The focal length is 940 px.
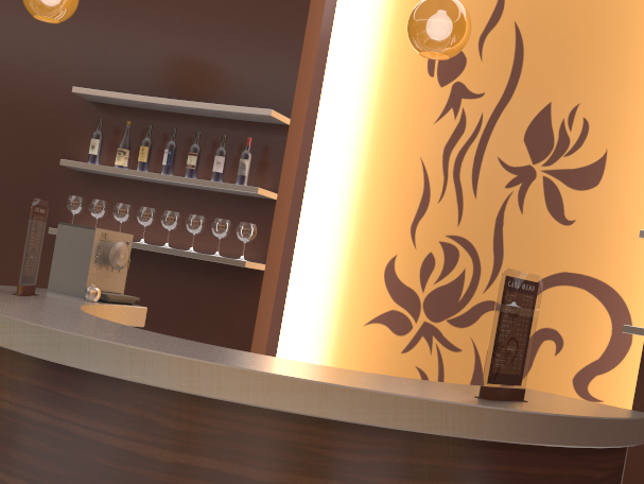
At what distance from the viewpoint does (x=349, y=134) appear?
6266 mm

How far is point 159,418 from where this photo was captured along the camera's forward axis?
2693mm

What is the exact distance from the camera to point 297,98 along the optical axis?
221 inches

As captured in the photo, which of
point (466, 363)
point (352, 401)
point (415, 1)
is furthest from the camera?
point (415, 1)

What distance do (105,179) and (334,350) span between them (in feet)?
5.99

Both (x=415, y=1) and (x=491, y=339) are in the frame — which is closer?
(x=491, y=339)

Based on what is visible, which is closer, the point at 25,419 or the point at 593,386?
the point at 25,419

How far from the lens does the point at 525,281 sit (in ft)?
9.93

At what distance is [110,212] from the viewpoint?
5881 millimetres

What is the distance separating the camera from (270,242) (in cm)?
555

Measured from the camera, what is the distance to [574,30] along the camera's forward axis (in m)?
5.52

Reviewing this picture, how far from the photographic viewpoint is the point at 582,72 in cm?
545

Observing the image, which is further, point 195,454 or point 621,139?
point 621,139

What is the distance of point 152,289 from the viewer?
5773 mm

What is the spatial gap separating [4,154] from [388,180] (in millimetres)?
2464

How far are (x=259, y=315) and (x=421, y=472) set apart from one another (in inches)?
115

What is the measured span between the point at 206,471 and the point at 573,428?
3.72ft

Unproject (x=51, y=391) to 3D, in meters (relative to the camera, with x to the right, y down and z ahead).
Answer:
(-0.83, 0.46, 2.85)

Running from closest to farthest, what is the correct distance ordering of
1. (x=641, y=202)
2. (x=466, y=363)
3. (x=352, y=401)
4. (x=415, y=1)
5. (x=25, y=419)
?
1. (x=352, y=401)
2. (x=25, y=419)
3. (x=641, y=202)
4. (x=466, y=363)
5. (x=415, y=1)

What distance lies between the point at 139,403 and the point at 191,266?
3.02m

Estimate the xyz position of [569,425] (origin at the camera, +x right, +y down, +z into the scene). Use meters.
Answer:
(0.76, 0.56, 2.88)

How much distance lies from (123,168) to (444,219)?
198 cm

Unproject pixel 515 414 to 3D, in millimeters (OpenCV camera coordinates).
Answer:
(568, 508, 2762)
